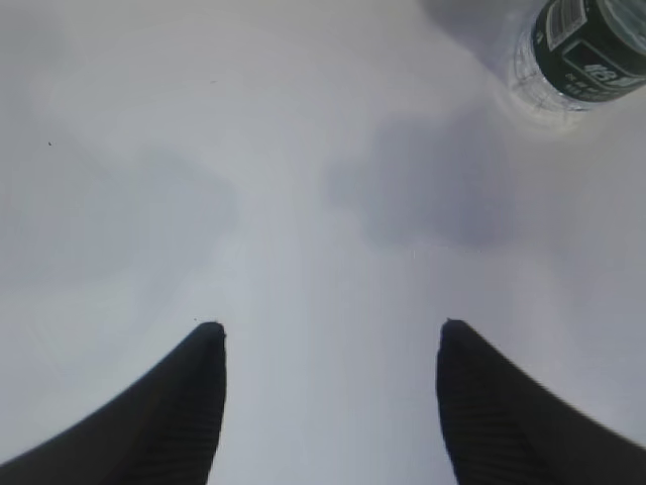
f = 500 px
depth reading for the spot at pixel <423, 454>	0.260 m.
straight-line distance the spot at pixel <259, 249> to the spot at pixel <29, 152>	0.129 m.
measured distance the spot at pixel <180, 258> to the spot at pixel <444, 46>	0.180 m.
